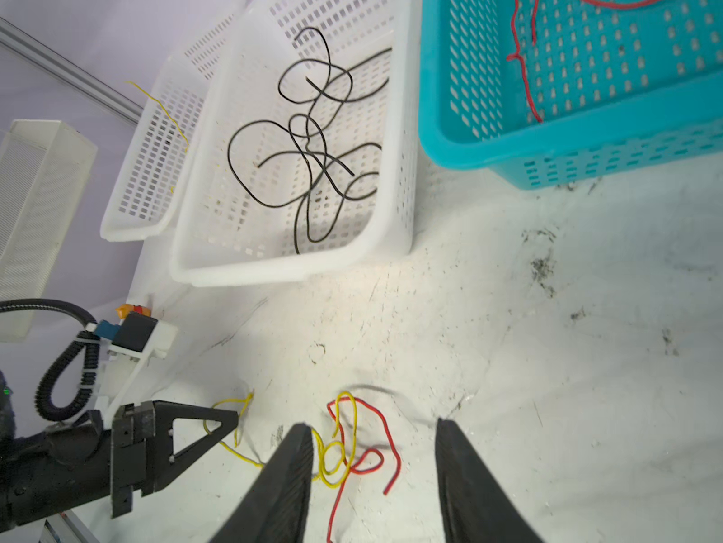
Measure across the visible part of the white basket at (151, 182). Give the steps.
Physical size ≈ 35.1 cm
Edge pixels: (130, 240), (207, 29)
Size in pixels = √((207 − 130)² + (240 − 29)²) = 225 px
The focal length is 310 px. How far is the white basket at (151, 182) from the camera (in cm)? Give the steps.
Depth = focal length × physical size ÷ size in pixels = 310 × 35.1 ÷ 225 = 48.4 cm
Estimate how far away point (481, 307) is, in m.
0.231
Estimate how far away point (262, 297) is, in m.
0.381
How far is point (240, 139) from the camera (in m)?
0.374
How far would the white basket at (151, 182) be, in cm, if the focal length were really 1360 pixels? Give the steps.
Depth = focal length × physical size ÷ size in pixels = 1360 × 35.1 ÷ 225 = 212.2 cm
